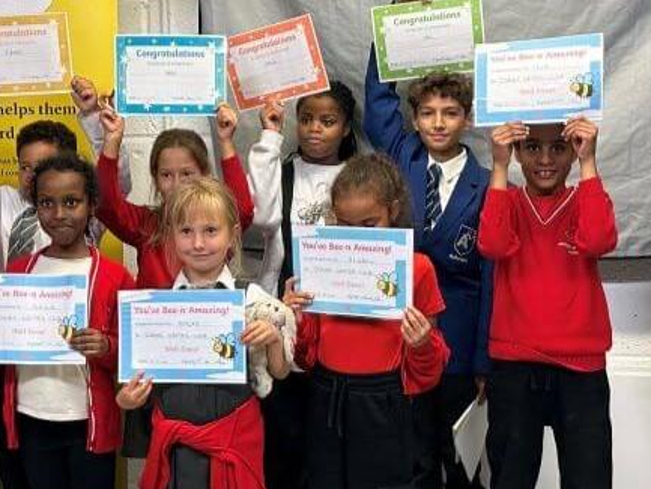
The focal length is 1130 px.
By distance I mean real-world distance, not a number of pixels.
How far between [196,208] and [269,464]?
94cm

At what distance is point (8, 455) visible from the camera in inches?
118

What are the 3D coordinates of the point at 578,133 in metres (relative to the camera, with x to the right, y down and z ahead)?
(0.55, -0.24, 2.52)

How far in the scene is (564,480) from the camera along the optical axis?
265 centimetres

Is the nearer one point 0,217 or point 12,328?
point 12,328

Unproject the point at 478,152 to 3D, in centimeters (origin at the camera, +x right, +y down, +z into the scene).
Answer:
(43, -26, 326)

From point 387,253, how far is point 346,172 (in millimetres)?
248

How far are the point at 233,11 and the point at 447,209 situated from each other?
3.22ft

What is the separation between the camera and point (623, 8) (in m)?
3.14

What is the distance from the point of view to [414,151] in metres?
2.93

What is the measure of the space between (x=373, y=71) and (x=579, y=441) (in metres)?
1.12

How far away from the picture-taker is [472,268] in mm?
2815

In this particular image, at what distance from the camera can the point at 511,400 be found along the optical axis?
266 centimetres

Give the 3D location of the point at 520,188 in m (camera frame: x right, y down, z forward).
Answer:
(0.45, -0.13, 2.67)

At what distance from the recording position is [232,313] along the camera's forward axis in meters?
2.32

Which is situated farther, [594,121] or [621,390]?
[621,390]

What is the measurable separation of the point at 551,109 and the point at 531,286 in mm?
408

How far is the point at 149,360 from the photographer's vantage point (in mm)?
2335

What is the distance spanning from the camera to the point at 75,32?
135 inches

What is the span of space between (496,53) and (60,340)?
115 cm
